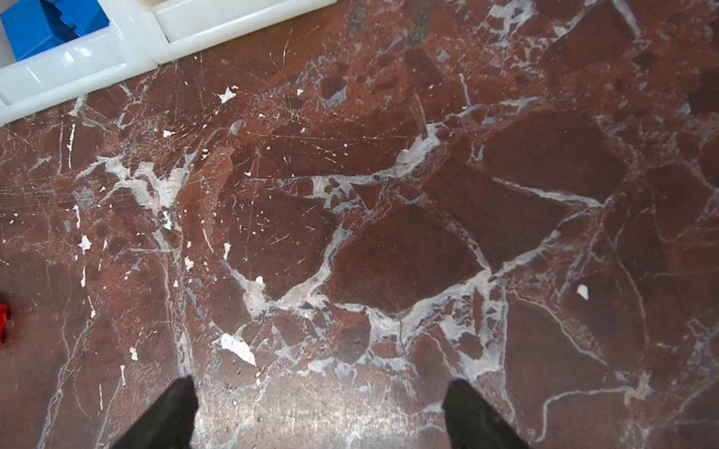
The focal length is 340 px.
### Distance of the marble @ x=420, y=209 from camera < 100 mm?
no

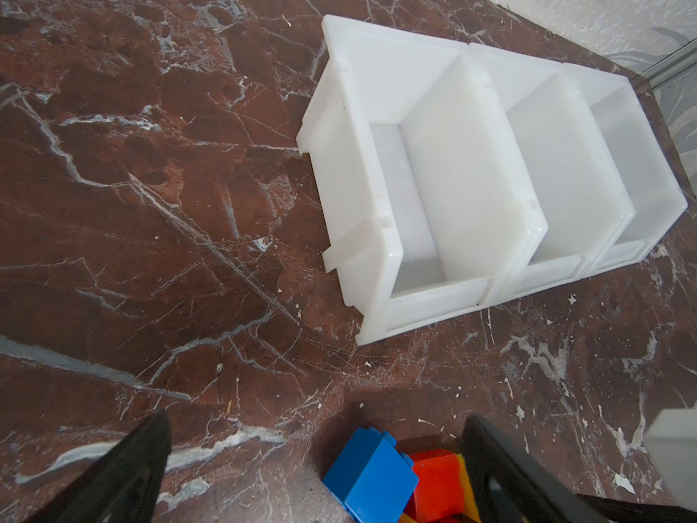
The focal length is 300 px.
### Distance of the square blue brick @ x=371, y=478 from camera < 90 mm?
no

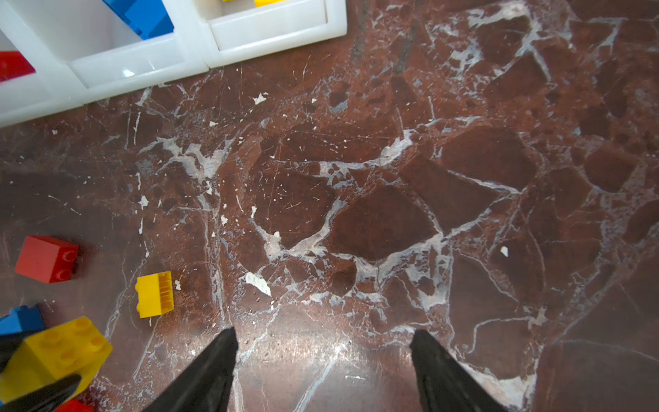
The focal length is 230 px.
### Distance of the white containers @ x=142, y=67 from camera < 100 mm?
no

